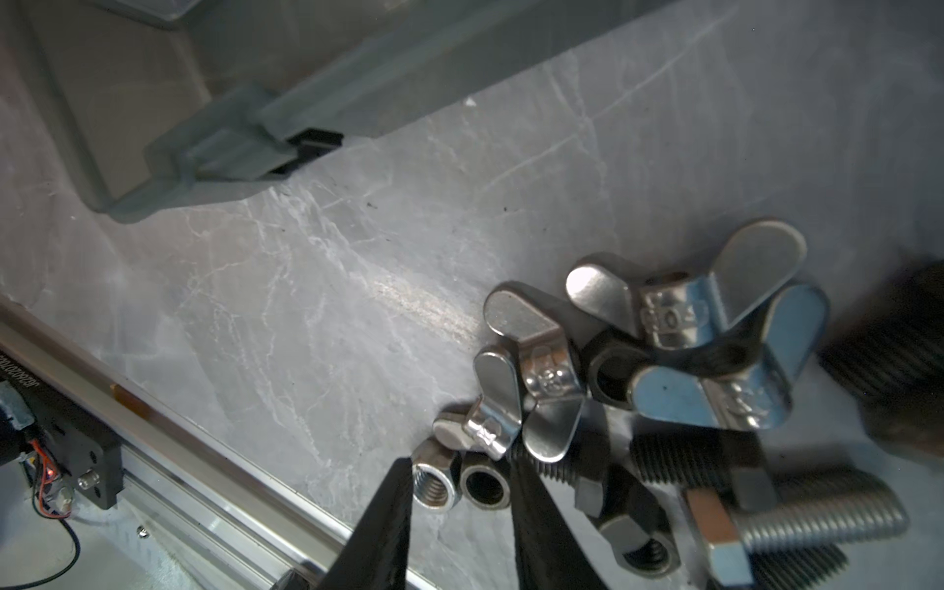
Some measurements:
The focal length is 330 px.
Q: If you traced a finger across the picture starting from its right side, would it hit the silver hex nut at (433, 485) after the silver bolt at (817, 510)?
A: Yes
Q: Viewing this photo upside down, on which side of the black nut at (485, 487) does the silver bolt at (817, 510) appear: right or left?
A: Left
